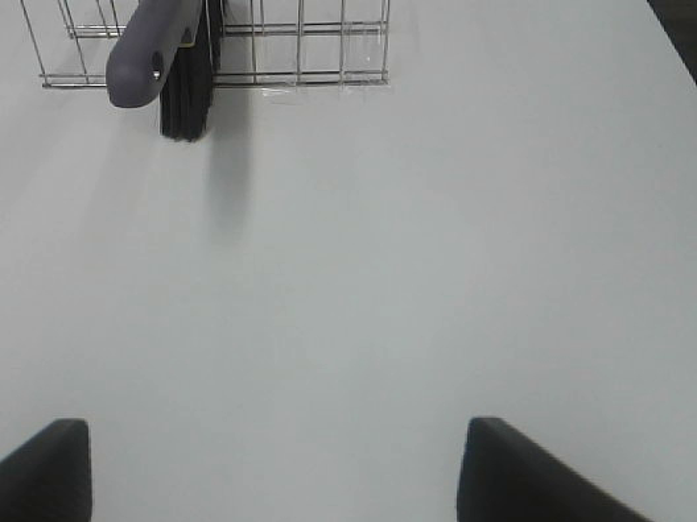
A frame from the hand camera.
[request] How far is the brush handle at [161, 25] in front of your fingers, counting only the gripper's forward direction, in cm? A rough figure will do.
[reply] Estimated 32 cm.
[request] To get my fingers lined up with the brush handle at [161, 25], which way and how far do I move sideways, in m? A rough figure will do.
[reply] 0.06 m left, more or less.
